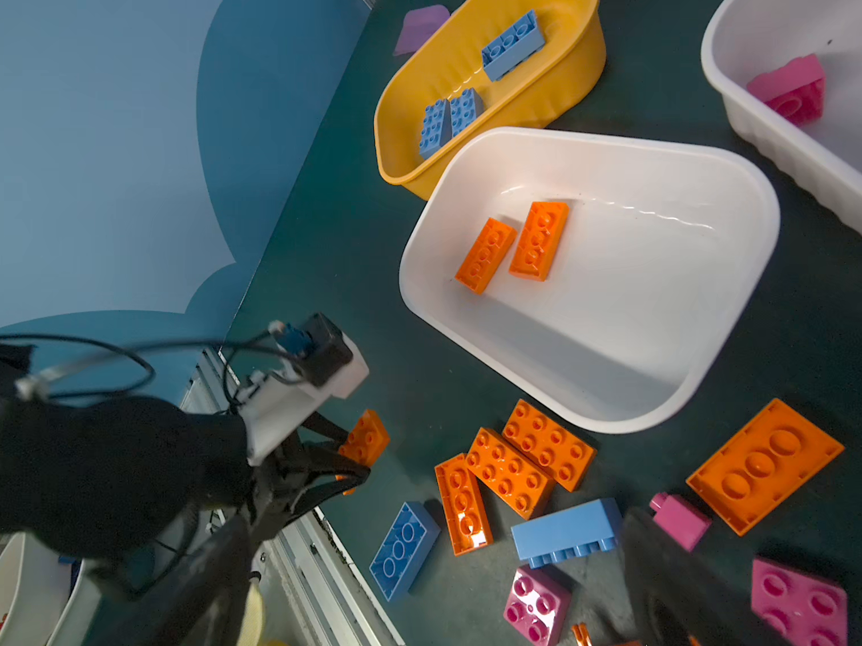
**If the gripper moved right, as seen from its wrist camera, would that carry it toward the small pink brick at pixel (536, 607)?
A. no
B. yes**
B

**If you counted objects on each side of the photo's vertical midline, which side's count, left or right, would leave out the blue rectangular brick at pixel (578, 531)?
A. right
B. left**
B

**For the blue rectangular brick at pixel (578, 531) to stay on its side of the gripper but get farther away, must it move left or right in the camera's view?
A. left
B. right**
B

